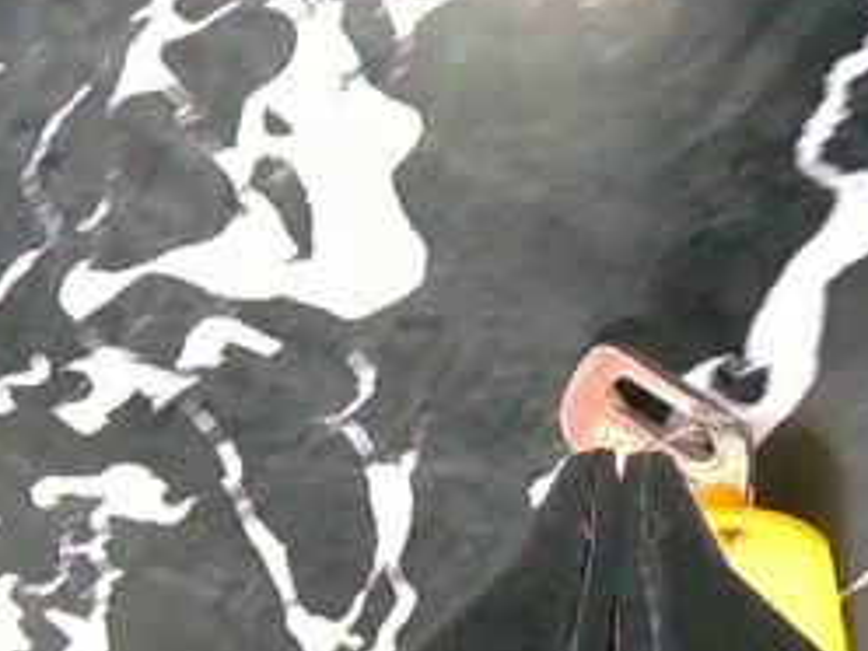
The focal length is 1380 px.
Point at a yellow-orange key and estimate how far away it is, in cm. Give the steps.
Location: (778, 551)
Endpoints: (711, 490), (841, 612)
Span in the image = √((841 − 711)² + (612 − 490)²) = 178 px
True span ≈ 2.2 cm
Distance from the camera = focal length × true span / span in the image = 1380 × 2.2 / 178 = 17.1 cm
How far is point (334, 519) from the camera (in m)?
0.19
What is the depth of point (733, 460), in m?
0.17
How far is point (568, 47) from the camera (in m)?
0.14
